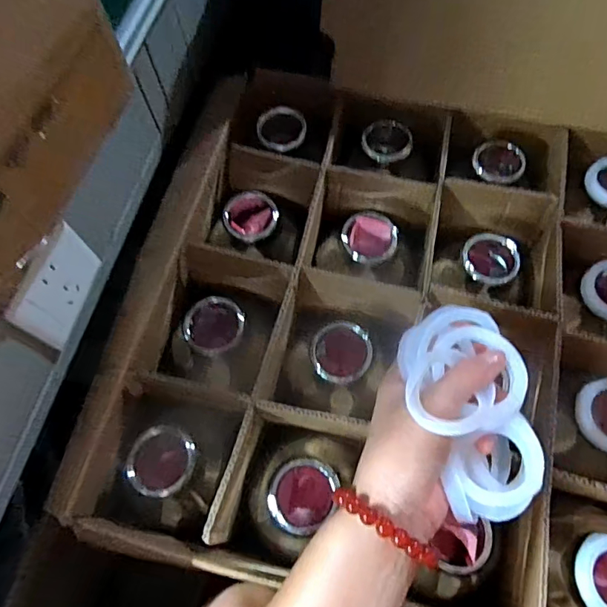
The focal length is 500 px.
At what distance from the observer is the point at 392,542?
270 millimetres

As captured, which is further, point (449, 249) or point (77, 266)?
point (449, 249)

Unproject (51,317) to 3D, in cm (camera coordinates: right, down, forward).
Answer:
(-19.4, 1.0, 39.2)

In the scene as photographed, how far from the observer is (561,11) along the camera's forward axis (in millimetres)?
454

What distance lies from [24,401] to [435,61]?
1.592 ft

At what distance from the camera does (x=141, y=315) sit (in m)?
0.431

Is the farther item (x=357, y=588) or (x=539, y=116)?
(x=539, y=116)

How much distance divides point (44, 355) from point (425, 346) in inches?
11.53

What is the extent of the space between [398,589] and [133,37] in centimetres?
41.5

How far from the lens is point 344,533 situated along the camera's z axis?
275 mm

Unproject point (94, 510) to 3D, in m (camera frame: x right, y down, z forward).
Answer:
(-0.166, 0.164, 0.411)

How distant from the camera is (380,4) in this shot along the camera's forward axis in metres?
0.468

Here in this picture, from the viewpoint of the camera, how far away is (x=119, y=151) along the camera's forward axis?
1.478 ft

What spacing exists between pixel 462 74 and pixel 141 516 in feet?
1.680

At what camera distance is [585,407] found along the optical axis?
408mm

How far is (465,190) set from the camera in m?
0.485

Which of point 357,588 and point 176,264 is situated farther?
point 176,264

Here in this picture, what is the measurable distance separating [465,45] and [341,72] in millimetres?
127

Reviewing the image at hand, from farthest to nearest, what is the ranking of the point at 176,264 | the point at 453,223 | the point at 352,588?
the point at 453,223
the point at 176,264
the point at 352,588

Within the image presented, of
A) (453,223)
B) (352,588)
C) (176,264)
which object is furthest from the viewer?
(453,223)

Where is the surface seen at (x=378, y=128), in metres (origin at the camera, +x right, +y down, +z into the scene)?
(0.077, -0.180, 0.504)

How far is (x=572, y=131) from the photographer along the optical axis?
49.8 centimetres

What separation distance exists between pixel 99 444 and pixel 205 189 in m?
0.244
